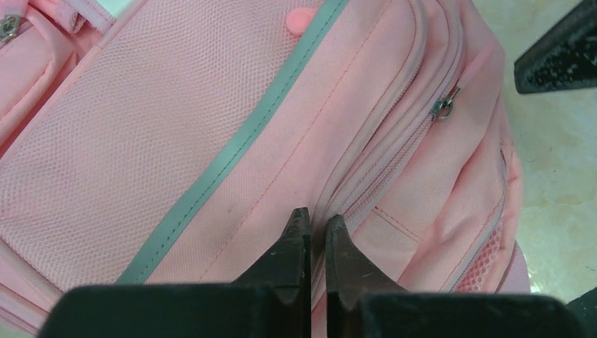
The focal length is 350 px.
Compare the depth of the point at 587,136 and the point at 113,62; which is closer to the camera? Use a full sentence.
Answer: From the camera's viewpoint, the closer of the point at 587,136 and the point at 113,62 is the point at 113,62.
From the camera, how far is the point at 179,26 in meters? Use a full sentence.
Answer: The image puts the point at 179,26 at a depth of 0.174 m.
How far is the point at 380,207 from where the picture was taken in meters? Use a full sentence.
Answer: The point at 380,207 lies at roughly 0.162 m from the camera.
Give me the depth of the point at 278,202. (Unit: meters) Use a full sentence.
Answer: The estimated depth of the point at 278,202 from the camera is 0.157 m.
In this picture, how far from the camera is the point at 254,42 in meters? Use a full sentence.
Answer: The estimated depth of the point at 254,42 from the camera is 0.173 m.
